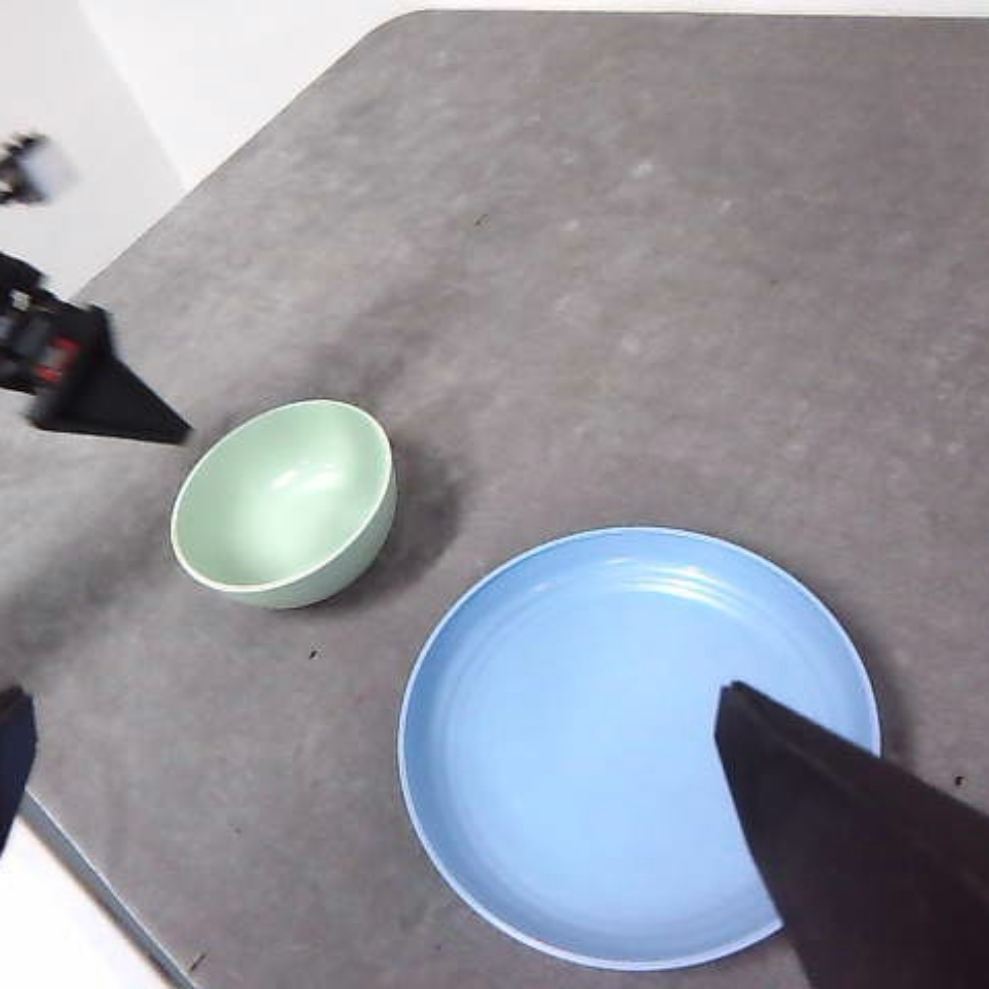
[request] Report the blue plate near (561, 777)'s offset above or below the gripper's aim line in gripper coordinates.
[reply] The gripper should go 19.4 cm down.
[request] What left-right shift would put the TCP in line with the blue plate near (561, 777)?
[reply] About 8.2 cm right, I think.
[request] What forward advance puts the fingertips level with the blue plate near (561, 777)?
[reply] I'd say 23.3 cm.
